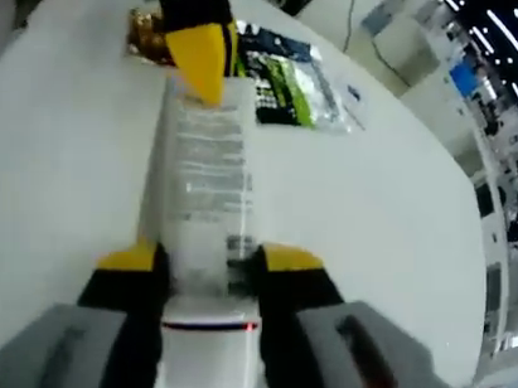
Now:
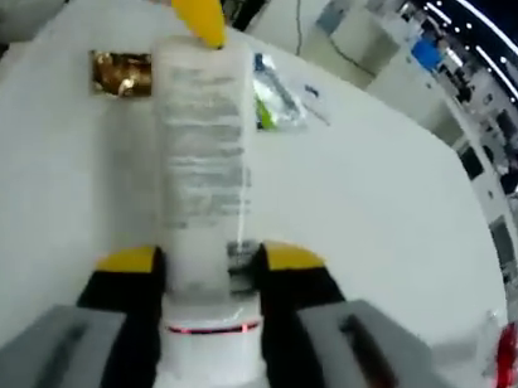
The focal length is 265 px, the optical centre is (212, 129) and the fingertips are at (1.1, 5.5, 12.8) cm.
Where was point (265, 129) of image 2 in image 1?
[301, 125]
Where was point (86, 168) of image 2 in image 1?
[109, 139]
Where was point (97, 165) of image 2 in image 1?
[122, 138]
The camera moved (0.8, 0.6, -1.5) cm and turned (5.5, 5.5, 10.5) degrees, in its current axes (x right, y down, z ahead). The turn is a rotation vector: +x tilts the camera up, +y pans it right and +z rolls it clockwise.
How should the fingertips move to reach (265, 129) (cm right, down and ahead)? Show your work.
In image 1: (301, 125)
Lens distortion: too large to triangulate
Estimated depth ≈ 24.2 cm
Right of the camera = (x − centre x) × depth ÷ focal length = (265 − 212) × 24.2 ÷ 265 = 4.8 cm
Down from the camera = (y − centre y) × depth ÷ focal length = (129 − 129) × 24.2 ÷ 265 = 0.0 cm
Offset = (right, down, depth) − fingertips = (4.8, 0.0, 24.2) − (1.1, 5.5, 12.8) = (3.7, -5.5, 11.4) cm
Would the fingertips close on that exact spot? no
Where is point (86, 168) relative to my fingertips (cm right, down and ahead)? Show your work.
In image 1: (109, 139)
Lens distortion: too large to triangulate
Estimated depth ≈ 14.9 cm
Right of the camera ≈ -7.8 cm
Down from the camera ≈ 2.4 cm
Offset = (right, down, depth) − fingertips = (-7.8, 2.4, 14.9) − (1.1, 5.5, 12.8) = (-8.9, -3.1, 2.1) cm
Would the fingertips close on that exact spot? no
